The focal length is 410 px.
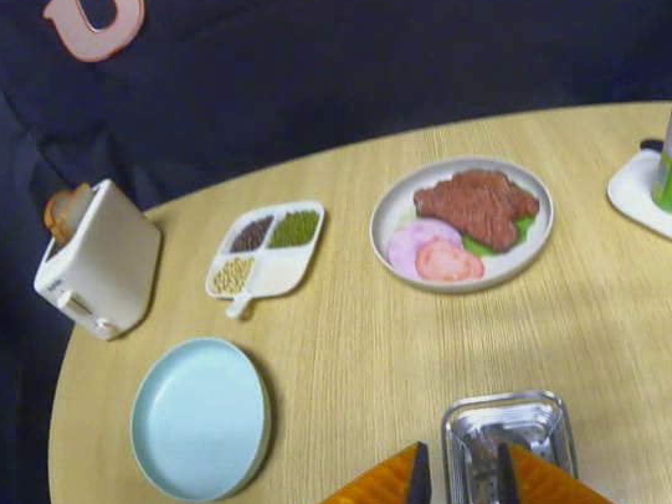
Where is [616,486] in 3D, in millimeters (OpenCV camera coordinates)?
(195, 204, 201)

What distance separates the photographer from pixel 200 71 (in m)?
0.68

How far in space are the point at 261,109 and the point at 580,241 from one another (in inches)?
24.93

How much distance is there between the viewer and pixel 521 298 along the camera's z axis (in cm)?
35.8

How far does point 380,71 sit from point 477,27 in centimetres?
18.1

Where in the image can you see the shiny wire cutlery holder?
(511, 428)

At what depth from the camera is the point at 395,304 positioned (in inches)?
16.48

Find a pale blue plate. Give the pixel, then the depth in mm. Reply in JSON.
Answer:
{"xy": [203, 420], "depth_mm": 406}

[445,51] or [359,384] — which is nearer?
[359,384]

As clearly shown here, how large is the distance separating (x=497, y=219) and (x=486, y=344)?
156 millimetres

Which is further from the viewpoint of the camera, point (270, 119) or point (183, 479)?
point (270, 119)

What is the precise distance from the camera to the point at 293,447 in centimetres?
34.9

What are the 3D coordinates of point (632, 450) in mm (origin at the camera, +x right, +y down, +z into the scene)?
(216, 177, 214)

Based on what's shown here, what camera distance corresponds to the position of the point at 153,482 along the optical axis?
1.146 ft

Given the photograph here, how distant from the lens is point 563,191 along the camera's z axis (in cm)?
43.3

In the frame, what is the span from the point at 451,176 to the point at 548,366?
301 mm

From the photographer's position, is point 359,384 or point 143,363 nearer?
point 359,384

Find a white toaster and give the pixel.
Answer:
[98,261]

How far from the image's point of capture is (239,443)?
366 mm

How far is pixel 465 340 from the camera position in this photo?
0.35 meters
